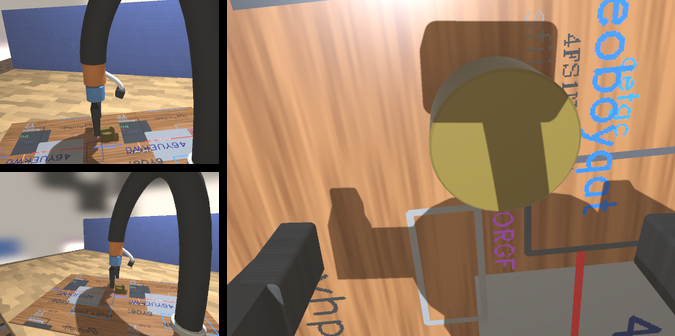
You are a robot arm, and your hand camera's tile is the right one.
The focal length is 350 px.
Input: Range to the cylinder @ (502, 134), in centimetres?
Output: about 10.3 centimetres
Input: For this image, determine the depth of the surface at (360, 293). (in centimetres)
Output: about 16.1 centimetres
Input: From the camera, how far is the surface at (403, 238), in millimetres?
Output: about 150 millimetres
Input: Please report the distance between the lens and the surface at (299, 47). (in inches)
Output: about 4.6 inches
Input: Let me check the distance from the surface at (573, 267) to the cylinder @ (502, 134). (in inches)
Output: about 3.5 inches
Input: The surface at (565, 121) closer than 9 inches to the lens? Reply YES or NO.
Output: YES
